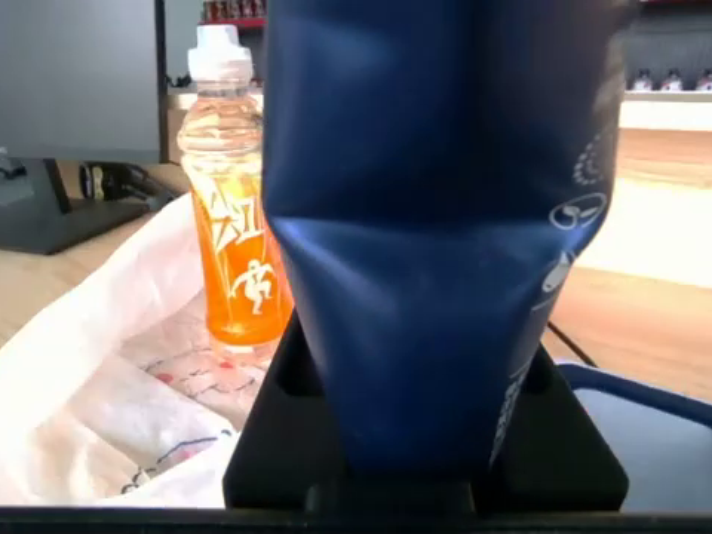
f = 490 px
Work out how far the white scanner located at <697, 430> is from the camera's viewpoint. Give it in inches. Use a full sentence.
The depth of the white scanner located at <697, 430> is 8.3in.
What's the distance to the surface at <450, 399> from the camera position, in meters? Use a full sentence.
The camera is separated from the surface at <450, 399> by 0.057m.
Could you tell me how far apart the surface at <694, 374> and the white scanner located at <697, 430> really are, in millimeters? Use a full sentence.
The surface at <694, 374> and the white scanner located at <697, 430> are 178mm apart.
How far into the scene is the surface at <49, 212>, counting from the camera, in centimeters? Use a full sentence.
From the lens, the surface at <49, 212> is about 71.6cm away.
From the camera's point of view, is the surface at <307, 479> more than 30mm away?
yes
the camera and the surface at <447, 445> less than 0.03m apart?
no
